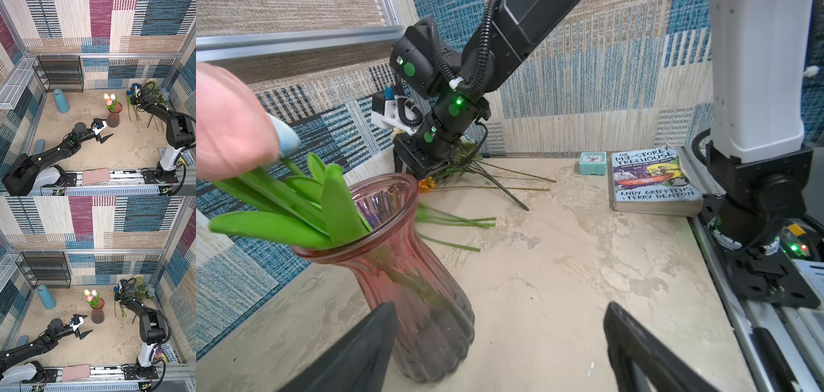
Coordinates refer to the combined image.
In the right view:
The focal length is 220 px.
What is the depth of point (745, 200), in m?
0.267
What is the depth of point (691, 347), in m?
0.242
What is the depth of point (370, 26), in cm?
61.2
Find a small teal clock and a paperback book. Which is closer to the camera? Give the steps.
Small teal clock: at (592, 163), depth ≈ 53.7 cm
Paperback book: at (651, 179), depth ≈ 44.3 cm
Comparison: 44.3 < 53.7
Closer: paperback book
